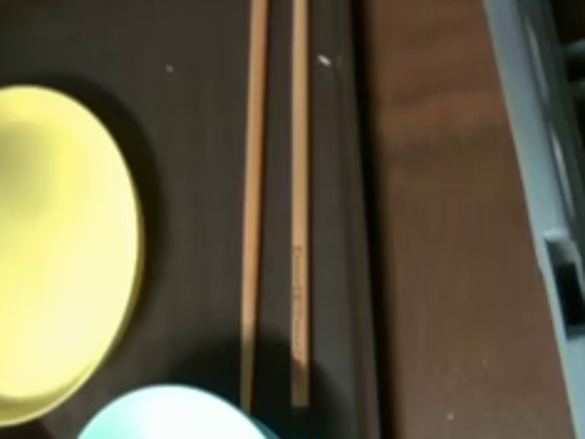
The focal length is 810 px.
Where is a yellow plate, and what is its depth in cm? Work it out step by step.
Location: (11, 246)
Opposite edges: (11, 88), (11, 422)
Apparent size = 422 - 88 = 334 px
Physical size ≈ 18.3 cm
Distance = focal length · physical size / apparent size = 810 · 18.3 / 334 = 44.4 cm
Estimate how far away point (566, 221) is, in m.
0.226
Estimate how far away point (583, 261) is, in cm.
23.9
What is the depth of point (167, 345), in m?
0.401
